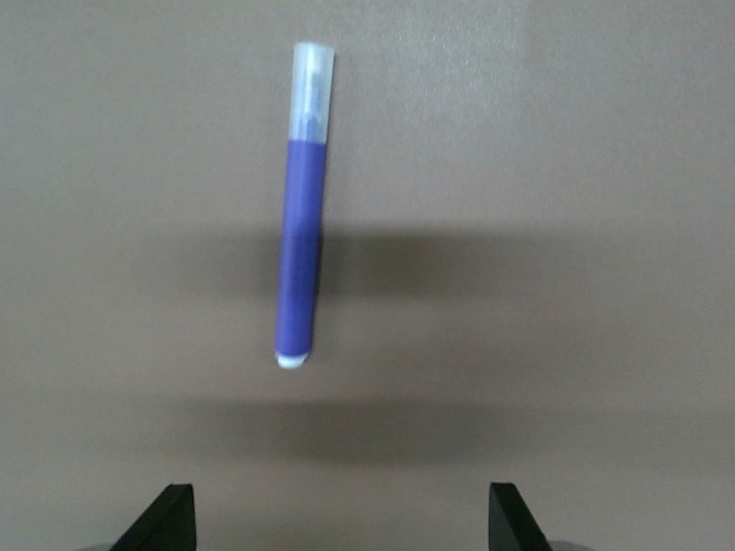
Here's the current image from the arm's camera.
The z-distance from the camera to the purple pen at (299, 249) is 21 centimeters.
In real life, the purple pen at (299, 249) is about 13 centimeters long.
